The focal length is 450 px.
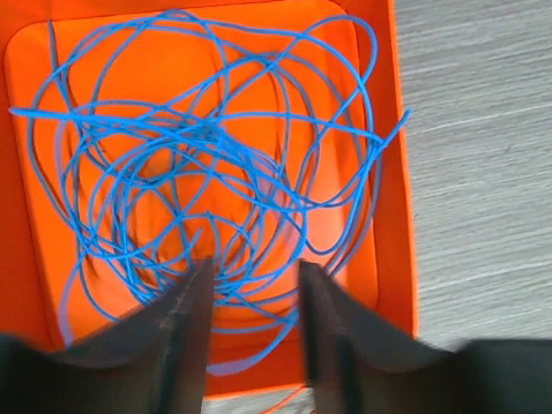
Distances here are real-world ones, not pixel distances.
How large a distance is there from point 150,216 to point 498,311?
20.9 cm

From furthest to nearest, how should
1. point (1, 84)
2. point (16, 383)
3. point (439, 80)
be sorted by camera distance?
point (439, 80) > point (1, 84) > point (16, 383)

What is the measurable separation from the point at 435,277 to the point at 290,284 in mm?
85

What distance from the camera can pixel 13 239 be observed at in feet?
0.69

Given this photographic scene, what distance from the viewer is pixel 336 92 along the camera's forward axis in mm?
241

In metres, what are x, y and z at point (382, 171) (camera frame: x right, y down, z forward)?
(0.051, -0.017, 0.220)

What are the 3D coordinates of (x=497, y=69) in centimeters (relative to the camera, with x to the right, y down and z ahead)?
(12.3, -7.7, 25.5)

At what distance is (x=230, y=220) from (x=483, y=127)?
0.496ft

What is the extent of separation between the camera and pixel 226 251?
0.24 meters

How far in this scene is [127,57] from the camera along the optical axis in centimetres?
23.1

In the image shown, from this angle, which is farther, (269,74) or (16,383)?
(269,74)

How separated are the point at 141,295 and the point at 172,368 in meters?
0.16

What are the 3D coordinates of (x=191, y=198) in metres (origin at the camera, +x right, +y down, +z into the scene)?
(-0.045, -0.004, 0.241)

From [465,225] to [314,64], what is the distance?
0.12 meters

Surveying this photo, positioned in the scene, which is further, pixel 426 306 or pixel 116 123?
pixel 426 306

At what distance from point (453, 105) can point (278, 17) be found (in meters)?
0.11

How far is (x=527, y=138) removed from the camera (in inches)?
10.26

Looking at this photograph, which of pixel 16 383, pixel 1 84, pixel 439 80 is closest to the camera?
pixel 16 383

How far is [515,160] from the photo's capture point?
0.26 meters

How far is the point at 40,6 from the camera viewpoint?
7.94 inches

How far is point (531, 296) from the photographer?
0.27 metres

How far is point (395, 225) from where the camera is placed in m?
0.21

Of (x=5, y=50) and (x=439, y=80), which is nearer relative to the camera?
(x=5, y=50)
